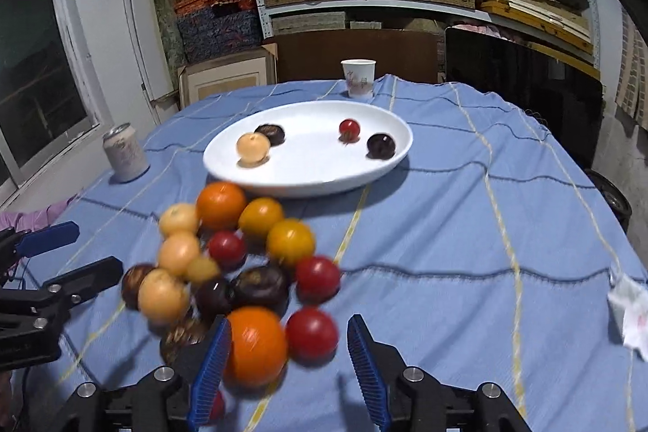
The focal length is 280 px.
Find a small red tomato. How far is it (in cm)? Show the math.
Position in the image: (312, 333)
Edges: (305, 307), (318, 359)
Size in the image = sqrt((318 - 305)**2 + (359 - 307)**2) = 54 px
Actual size ~ 3.1 cm
Depth = focal length * actual size / size in the image = 280 * 3.1 / 54 = 16.1 cm
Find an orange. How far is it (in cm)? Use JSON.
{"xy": [260, 347], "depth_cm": 13.4}
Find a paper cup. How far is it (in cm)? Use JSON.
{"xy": [359, 72], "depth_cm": 46.2}
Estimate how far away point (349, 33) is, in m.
1.022
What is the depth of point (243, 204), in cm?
25.1
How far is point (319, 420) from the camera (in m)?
0.130
